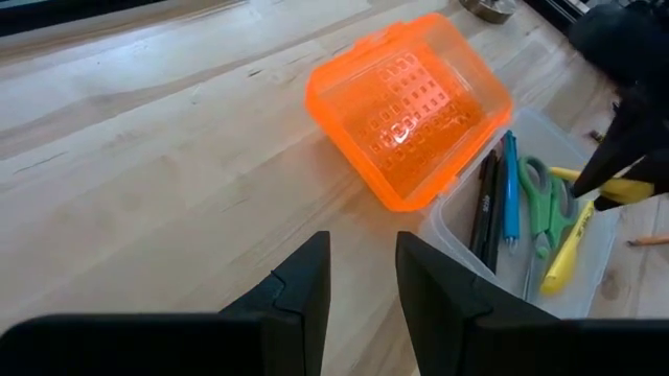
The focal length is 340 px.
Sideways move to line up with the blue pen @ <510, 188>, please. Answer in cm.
15.2 cm right.
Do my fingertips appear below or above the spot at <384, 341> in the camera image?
Above.
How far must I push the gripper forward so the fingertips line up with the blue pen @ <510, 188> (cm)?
Approx. 20.3 cm.
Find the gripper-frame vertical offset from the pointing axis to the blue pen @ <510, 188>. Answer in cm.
4.9 cm down.
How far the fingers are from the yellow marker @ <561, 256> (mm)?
Approx. 270 mm.
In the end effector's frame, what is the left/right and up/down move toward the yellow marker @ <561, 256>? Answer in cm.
18.9 cm right and 10.0 cm down.
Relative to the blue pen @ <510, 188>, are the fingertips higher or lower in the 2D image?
Lower.
